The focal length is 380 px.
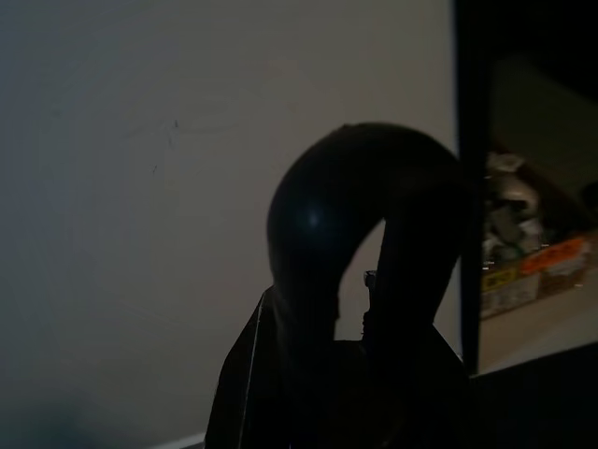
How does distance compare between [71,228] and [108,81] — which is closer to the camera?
[108,81]

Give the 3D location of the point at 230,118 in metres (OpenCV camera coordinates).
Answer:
(-0.054, -0.083, 0.308)

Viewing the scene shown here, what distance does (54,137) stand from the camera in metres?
0.290

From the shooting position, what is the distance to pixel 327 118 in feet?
1.059

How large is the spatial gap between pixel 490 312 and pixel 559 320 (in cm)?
13.4

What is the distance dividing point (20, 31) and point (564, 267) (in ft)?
2.943

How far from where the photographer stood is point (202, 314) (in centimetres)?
46.7

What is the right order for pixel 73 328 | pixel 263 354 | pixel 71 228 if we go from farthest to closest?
pixel 73 328, pixel 71 228, pixel 263 354

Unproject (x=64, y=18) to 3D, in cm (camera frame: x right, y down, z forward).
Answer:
(-14.7, -12.9, 24.0)

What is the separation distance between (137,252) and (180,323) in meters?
0.129

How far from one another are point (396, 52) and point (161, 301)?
14.06 inches

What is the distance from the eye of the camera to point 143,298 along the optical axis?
0.432 meters

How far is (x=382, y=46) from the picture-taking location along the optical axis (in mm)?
289

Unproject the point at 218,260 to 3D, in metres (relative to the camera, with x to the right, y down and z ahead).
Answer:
(-0.086, 0.043, 0.412)

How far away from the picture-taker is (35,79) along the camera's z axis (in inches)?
10.24

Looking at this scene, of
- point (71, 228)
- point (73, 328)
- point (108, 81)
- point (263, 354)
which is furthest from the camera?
point (73, 328)

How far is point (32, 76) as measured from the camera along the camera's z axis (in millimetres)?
259

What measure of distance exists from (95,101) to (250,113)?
11.5cm

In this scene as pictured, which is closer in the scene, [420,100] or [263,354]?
[263,354]

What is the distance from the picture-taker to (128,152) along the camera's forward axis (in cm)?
31.1

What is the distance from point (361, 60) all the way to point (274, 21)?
0.243 feet

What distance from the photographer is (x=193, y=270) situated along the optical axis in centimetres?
41.5

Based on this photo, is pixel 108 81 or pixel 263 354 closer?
pixel 263 354
